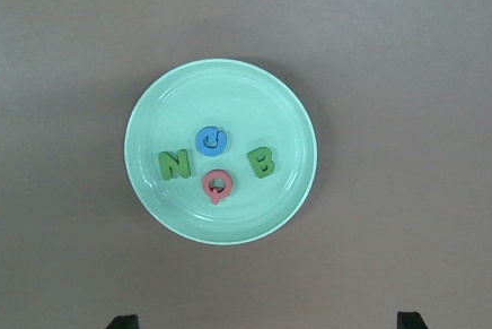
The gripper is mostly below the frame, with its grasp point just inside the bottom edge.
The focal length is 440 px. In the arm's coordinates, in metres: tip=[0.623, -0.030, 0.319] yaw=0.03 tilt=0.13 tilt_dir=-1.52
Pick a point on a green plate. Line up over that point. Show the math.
Green plate: pixel (261, 140)
Spot straight below the gripper: (283, 146)
Offset right in the image: about -0.024 m
Offset up in the image: about 0.006 m
Image right, in the arm's axes = (cos(yaw), sin(yaw)) = (cos(0.03), sin(0.03)) = (1.000, 0.030)
Image up, in the arm's axes = (-sin(yaw), cos(yaw)) = (-0.030, 1.000)
Move = offset right * image right + offset up * image up = -0.024 * (1.000, 0.030) + 0.006 * (-0.030, 1.000) = (-0.024, 0.005) m
Target = tip + move = (0.623, -0.030) + (-0.024, 0.005) = (0.599, -0.025) m
Distance to move = sqrt((-0.024)^2 + 0.005^2) = 0.025 m
Lined up to begin with (within 0.02 m)? 0.025 >= 0.02, so no
